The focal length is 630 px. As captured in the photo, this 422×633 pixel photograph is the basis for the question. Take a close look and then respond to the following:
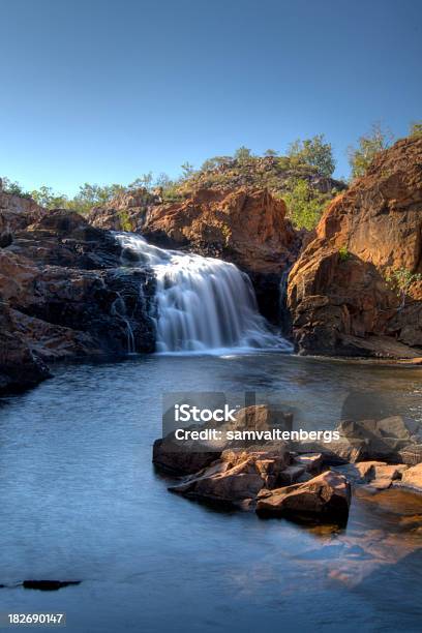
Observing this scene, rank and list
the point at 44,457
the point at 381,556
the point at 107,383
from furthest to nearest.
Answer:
1. the point at 107,383
2. the point at 44,457
3. the point at 381,556

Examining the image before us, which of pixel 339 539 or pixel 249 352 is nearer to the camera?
pixel 339 539

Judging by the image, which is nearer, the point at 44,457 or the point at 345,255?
the point at 44,457

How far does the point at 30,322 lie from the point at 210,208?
21888mm

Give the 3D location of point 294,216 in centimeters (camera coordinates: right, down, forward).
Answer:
(934, -1119, 7044)

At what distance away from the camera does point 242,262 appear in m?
45.4

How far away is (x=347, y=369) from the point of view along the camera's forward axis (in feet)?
95.0

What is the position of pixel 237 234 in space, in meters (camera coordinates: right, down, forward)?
(1.99, -6.20, 47.34)

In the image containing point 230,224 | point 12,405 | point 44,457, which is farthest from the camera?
point 230,224

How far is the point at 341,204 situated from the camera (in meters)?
41.5

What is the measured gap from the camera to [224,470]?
40.5 feet

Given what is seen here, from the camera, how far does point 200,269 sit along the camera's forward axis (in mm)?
40812

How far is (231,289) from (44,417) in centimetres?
2397

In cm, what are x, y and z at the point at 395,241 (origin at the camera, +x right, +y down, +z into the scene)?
(1112, -452, 3784)

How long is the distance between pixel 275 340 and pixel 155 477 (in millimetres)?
26250

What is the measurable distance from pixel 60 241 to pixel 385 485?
107 ft

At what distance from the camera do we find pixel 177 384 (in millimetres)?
24656

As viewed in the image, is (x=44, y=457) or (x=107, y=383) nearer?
(x=44, y=457)

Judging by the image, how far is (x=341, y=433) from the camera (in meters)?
14.7

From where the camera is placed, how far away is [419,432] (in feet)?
51.5

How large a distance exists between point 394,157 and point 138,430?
102ft

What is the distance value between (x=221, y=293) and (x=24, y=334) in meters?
13.9

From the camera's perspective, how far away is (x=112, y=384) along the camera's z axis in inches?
947
